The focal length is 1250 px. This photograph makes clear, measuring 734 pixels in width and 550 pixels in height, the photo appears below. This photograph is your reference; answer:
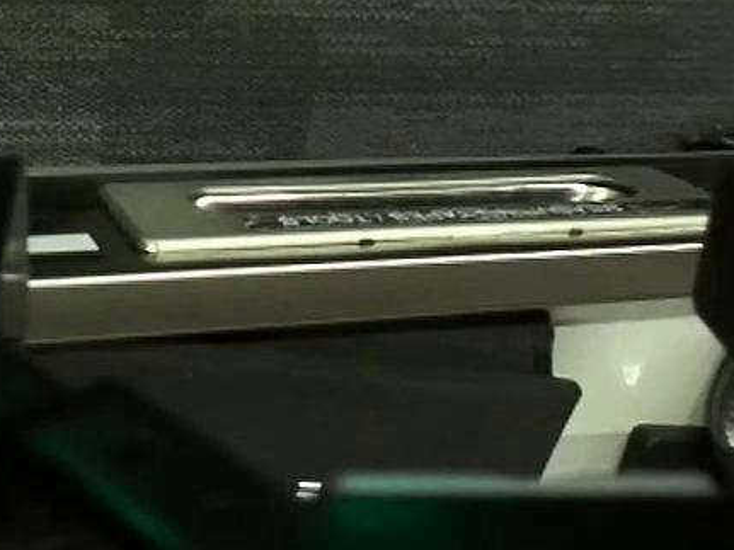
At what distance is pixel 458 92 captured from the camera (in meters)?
1.51

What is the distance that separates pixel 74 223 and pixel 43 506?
11.08 inches

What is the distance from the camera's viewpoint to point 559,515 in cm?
9.9

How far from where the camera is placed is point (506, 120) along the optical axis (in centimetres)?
155.6

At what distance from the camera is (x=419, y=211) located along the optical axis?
1.330 feet

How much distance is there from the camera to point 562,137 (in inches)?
63.00

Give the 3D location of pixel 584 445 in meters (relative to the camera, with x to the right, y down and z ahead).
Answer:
(0.082, 0.065, 0.517)

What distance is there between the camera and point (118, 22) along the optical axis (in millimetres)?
1287

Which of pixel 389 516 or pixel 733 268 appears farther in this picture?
pixel 733 268

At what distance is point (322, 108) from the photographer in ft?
4.73

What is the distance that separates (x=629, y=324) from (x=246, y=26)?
93.3 centimetres

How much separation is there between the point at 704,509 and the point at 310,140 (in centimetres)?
136.2

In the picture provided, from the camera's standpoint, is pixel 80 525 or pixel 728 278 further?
pixel 728 278

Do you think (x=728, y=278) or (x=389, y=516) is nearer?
(x=389, y=516)

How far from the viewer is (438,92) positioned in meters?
1.50

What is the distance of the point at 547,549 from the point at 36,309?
0.847ft

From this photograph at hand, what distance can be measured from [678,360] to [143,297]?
25.2 cm

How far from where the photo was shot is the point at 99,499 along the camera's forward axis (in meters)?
0.08

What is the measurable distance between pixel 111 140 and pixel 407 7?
0.38 metres

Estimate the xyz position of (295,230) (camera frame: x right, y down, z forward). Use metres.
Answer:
(-0.022, -0.013, 0.375)

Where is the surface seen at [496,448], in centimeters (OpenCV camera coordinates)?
(4.2, 5.8, 44.7)
